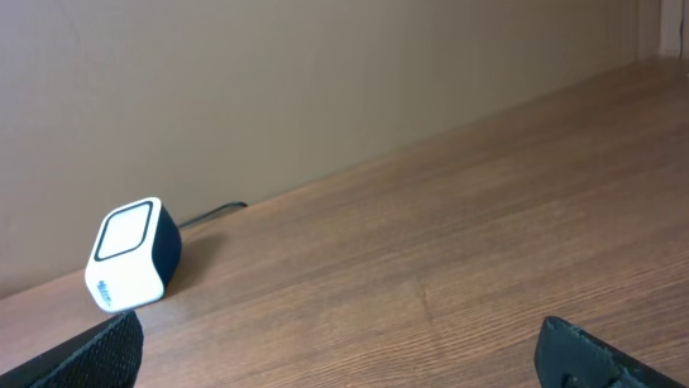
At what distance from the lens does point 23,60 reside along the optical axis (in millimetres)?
507

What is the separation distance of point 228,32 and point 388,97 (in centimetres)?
23.6

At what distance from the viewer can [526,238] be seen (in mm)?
370

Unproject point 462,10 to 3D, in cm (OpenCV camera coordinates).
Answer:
(15.9, -24.8, 55.0)

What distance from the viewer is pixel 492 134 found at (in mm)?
567

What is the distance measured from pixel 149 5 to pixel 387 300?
1.481ft

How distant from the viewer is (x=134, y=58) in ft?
1.714

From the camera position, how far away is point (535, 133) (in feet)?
1.737

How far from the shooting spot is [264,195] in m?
0.635

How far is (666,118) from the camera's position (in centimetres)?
46.1

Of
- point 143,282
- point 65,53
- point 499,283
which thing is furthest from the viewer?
point 65,53

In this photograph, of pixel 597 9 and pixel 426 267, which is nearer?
pixel 426 267

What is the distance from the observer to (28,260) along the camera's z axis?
0.633m

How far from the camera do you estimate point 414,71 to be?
57.9 cm

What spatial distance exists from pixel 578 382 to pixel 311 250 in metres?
0.397

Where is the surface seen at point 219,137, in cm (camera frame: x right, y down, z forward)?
(-18.0, -8.2, 58.4)

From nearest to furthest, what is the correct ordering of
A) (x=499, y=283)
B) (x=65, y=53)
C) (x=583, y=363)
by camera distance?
(x=583, y=363), (x=499, y=283), (x=65, y=53)

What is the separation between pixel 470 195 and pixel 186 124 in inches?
15.45

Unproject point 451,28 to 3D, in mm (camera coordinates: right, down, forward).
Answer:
(148, -228, 558)

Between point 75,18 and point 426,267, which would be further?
point 75,18

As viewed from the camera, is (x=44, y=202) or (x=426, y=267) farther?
(x=44, y=202)

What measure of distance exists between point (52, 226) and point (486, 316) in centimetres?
62.9

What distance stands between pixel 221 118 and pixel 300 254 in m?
0.237
